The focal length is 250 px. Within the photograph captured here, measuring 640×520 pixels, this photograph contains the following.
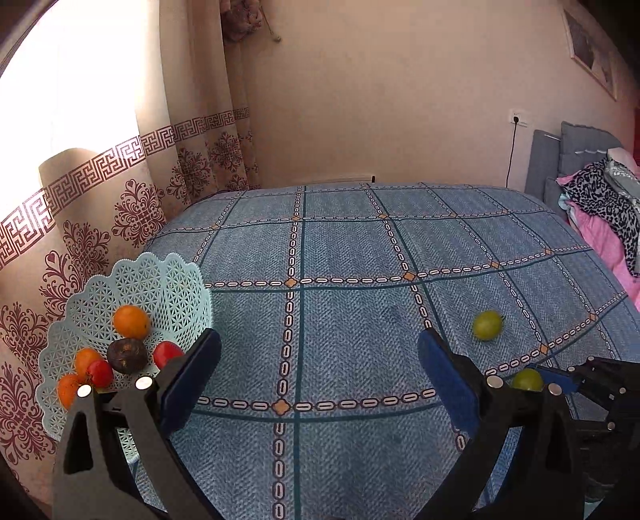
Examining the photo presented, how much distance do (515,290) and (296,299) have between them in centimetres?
25.6

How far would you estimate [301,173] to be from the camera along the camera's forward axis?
1201mm

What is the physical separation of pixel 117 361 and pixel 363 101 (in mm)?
1247

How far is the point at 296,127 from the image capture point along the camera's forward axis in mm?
1050

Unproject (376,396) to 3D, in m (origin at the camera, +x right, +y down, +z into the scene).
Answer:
(0.043, 0.098, 0.158)

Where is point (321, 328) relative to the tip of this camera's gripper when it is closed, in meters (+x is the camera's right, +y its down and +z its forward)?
(0.004, 0.023, 0.079)

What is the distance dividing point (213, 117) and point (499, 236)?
0.819 metres

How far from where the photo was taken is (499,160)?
3.583 feet

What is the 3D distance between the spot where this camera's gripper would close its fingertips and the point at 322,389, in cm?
6.8

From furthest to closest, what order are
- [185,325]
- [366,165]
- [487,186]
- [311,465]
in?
1. [366,165]
2. [487,186]
3. [185,325]
4. [311,465]

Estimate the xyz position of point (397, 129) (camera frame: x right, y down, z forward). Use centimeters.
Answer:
(39.6, -66.2, 105.0)

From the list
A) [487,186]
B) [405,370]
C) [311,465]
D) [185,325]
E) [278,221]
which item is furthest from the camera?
[487,186]

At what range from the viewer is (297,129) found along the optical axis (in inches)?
41.55

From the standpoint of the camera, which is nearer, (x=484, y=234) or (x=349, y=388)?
(x=349, y=388)

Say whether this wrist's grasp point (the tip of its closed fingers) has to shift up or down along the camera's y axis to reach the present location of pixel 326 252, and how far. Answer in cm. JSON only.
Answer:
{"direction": "up", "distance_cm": 4.7}

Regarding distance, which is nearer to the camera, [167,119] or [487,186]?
[167,119]

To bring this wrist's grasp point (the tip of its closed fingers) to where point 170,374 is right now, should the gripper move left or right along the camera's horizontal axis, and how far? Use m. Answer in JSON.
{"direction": "left", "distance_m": 0.052}

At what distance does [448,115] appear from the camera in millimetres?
980

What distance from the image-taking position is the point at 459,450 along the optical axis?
11.3 centimetres

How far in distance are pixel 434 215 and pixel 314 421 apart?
0.346 m

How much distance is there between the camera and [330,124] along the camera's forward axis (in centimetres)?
104.8

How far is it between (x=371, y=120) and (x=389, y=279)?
1.063 m

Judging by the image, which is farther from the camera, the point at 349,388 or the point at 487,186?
the point at 487,186

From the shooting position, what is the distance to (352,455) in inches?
4.87

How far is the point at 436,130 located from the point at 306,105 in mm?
671

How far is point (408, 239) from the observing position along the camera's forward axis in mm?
307

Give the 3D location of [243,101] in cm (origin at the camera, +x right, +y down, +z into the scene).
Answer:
(-33.3, -72.7, 90.5)
